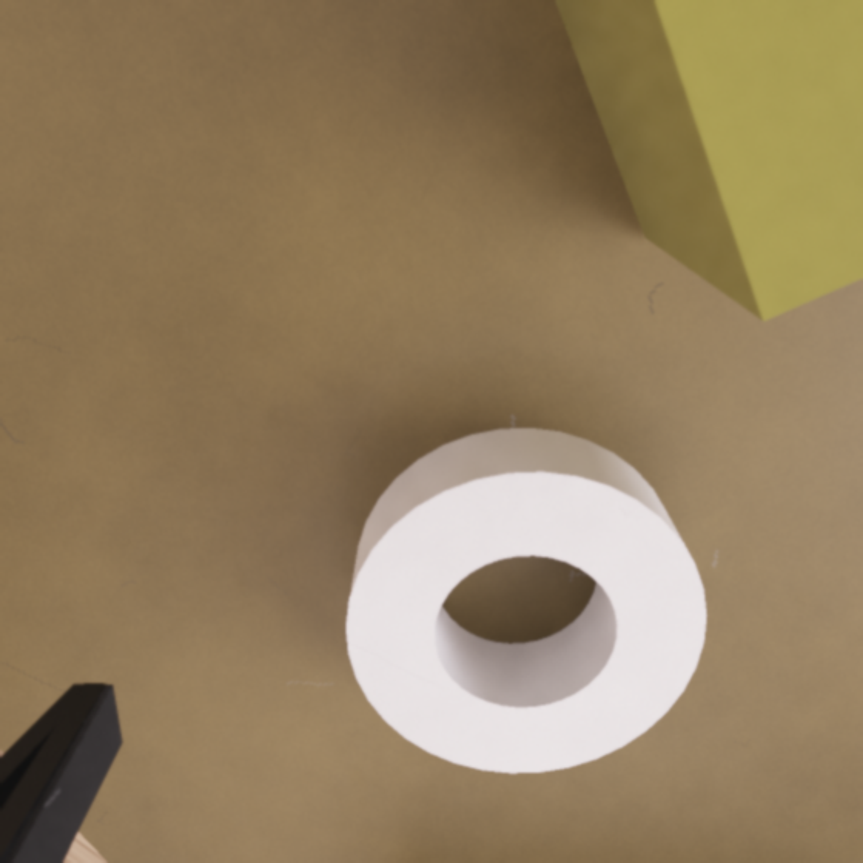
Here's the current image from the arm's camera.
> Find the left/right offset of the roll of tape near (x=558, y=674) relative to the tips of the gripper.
0.013 m right.
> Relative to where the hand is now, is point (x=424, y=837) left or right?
Left.
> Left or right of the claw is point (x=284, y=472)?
Left.
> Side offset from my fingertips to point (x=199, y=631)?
0.058 m left.
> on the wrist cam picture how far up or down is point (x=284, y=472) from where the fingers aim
0.011 m up.
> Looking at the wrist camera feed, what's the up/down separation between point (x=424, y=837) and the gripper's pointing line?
0.080 m down.
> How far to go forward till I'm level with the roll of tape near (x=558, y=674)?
About 0.042 m.
